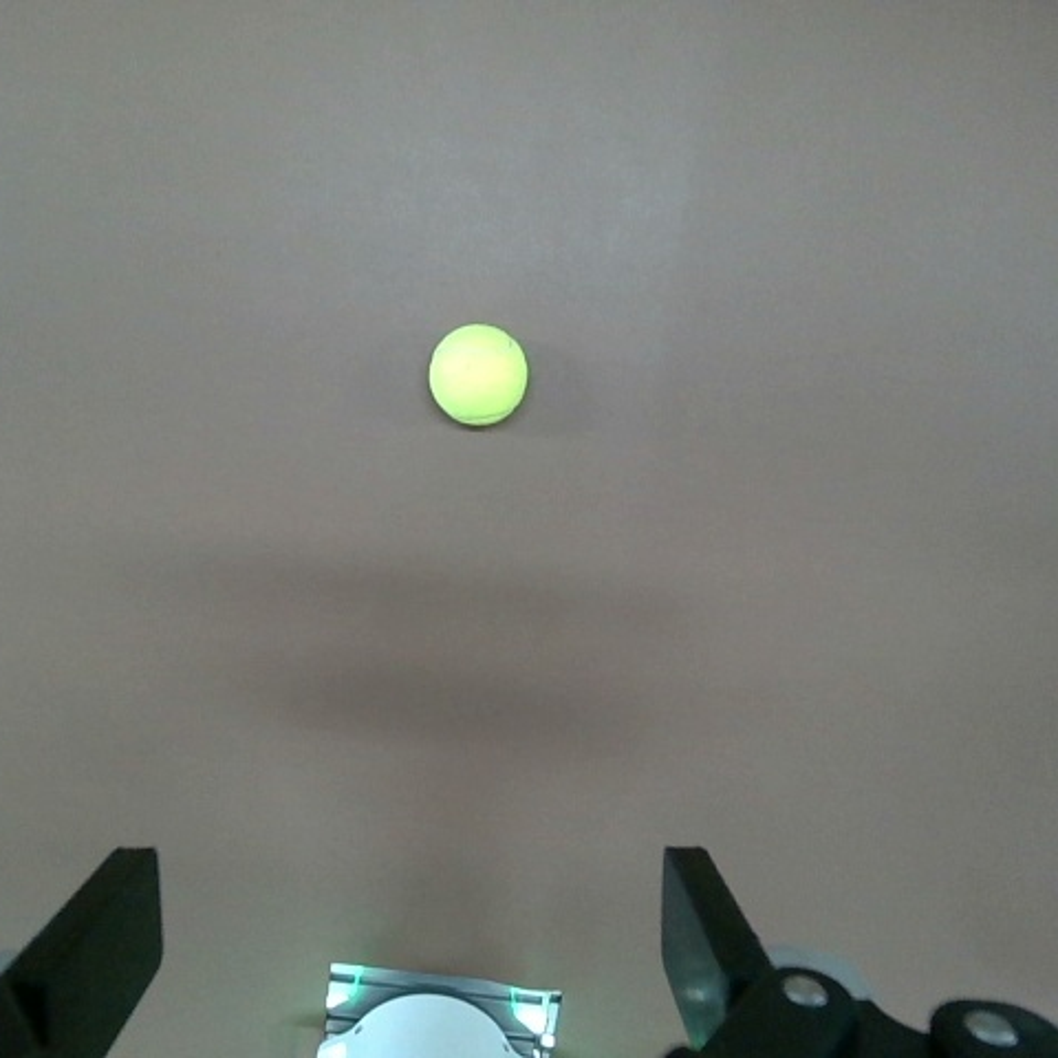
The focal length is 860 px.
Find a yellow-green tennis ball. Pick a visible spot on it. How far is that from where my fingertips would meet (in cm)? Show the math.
Where the fingertips would meet: at (413, 861), depth ≈ 16.4 cm
Yellow-green tennis ball: at (477, 362), depth ≈ 55.5 cm
Ahead = object depth − fingertip depth = 55.5 − 16.4 = 39.1 cm
Right of the fingertips ≈ 1.7 cm
Down from the fingertips ≈ -17.7 cm
Distance = √(ahead² + right² + down²) = √(39.1² + 1.7² + (-17.7)²) = 43.0 cm
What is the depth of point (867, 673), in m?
0.644
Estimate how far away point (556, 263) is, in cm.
58.6
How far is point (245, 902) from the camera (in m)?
0.695
